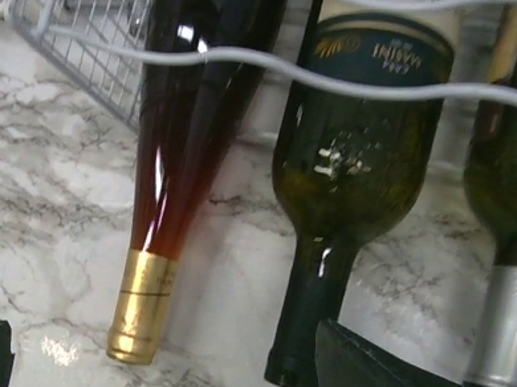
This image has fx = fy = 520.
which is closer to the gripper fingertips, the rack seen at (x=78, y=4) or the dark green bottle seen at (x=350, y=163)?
dark green bottle
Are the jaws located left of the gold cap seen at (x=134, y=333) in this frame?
Nope
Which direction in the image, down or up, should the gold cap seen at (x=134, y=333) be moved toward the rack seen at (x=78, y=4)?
up
